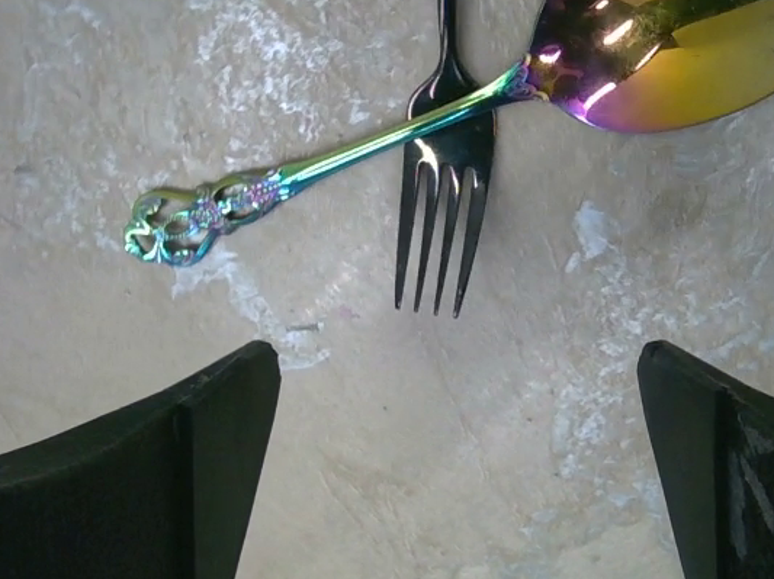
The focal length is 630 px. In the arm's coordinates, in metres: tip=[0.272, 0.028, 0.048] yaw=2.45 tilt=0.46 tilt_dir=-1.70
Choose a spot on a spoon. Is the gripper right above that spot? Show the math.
Spoon: at (690, 18)
Spot straight below the gripper: (494, 278)
Gap right in the image ≈ 0.041 m
Gap up in the image ≈ 0.073 m
Image right, in the arm's axes = (cos(yaw), sin(yaw)) = (cos(2.45), sin(2.45)) = (-0.770, 0.638)
Image up, in the arm's axes = (-sin(yaw), cos(yaw)) = (-0.638, -0.770)
Move = gap right × image right + gap up × image up = 0.041 × (-0.770, 0.638) + 0.073 × (-0.638, -0.770) = (-0.078, -0.030) m
Target = tip + move = (0.272, 0.028) + (-0.078, -0.030) = (0.194, -0.002) m
Length of the move = √((-0.078)² + (-0.030)²) = 0.084 m
Lined up (within 0.02 m)? 0.084 ≥ 0.02, so no
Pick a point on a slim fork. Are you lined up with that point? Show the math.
Slim fork: at (446, 157)
Spot straight below the gripper: (494, 278)
Gap right in the image ≈ -0.012 m
Gap up in the image ≈ 0.037 m
Image right, in the arm's axes = (cos(yaw), sin(yaw)) = (cos(2.45), sin(2.45)) = (-0.770, 0.638)
Image up, in the arm's axes = (-sin(yaw), cos(yaw)) = (-0.638, -0.770)
Move = gap right × image right + gap up × image up = -0.012 × (-0.770, 0.638) + 0.037 × (-0.638, -0.770) = (-0.014, -0.036) m
Target = tip + move = (0.272, 0.028) + (-0.014, -0.036) = (0.258, -0.008) m
Length of the move = √((-0.014)² + (-0.036)²) = 0.039 m
Lined up (within 0.02 m)? 0.039 ≥ 0.02, so no
